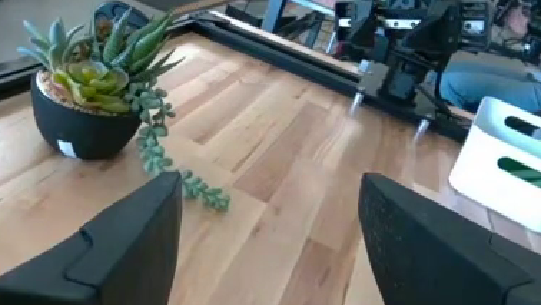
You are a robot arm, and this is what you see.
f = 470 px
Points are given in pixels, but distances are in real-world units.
Question: Now find how far the point at (63,288) is from the point at (385,254). Roughly is fine.
Answer: 6 cm

Question: The point at (256,224) is how far from the camera? Roughly is fine.
Answer: 41 cm

Question: How far is the point at (405,165) from the point at (477,39)? Roughly is fine.
Answer: 17 cm

